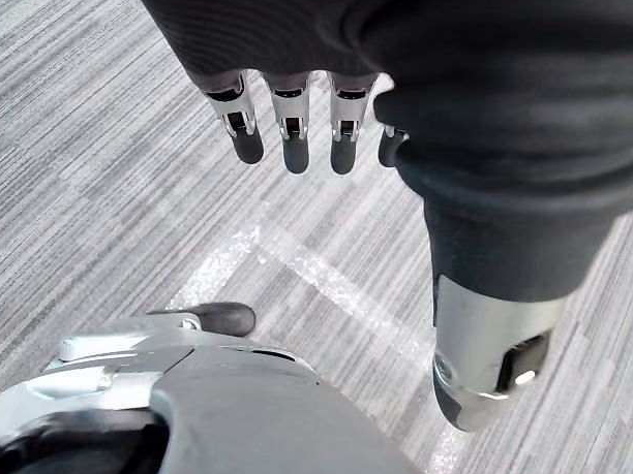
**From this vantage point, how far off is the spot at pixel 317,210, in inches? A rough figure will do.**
24in

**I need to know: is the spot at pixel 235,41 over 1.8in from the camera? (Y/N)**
Y

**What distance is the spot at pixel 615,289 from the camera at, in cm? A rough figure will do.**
73cm

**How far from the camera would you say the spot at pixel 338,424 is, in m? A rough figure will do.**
0.10m

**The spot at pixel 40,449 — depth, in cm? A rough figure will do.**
9cm

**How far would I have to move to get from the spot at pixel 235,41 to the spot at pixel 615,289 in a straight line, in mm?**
1005mm

